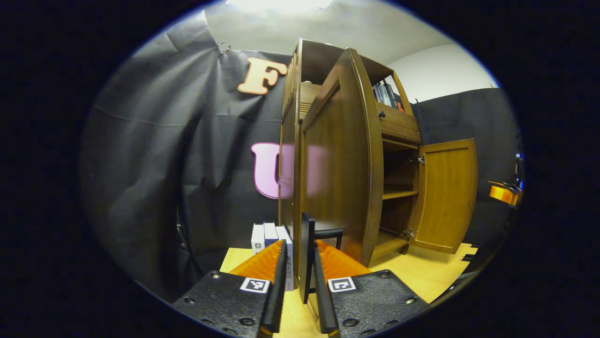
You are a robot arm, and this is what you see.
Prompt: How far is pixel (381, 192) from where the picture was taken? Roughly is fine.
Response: 9 cm

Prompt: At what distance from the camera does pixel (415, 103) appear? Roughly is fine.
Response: 101 cm

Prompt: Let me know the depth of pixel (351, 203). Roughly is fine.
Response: 12 cm

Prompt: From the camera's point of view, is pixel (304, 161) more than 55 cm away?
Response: no

